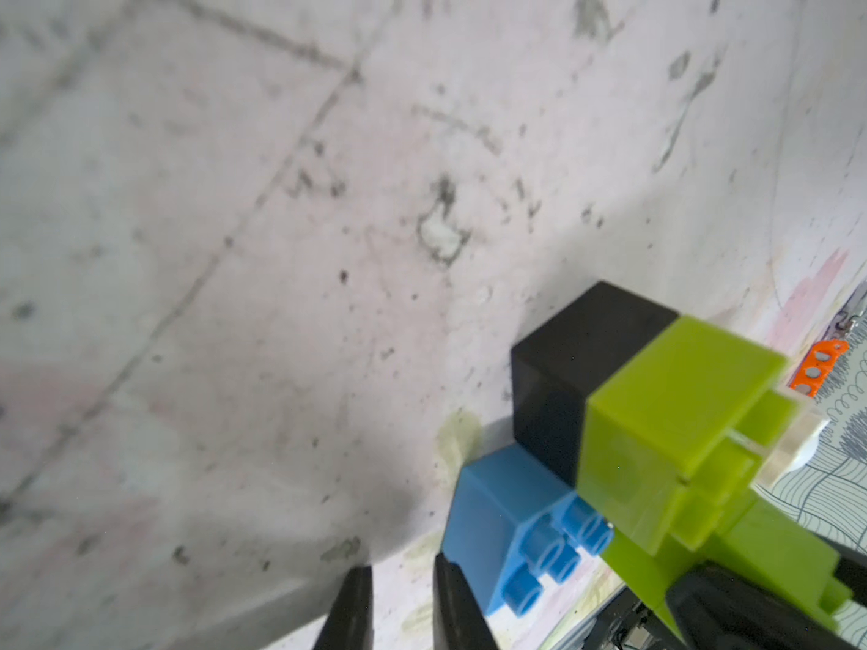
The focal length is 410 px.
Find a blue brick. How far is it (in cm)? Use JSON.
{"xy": [520, 518], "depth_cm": 8.7}
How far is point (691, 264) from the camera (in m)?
0.126
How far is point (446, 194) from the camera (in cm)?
6.1
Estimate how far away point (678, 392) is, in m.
0.076
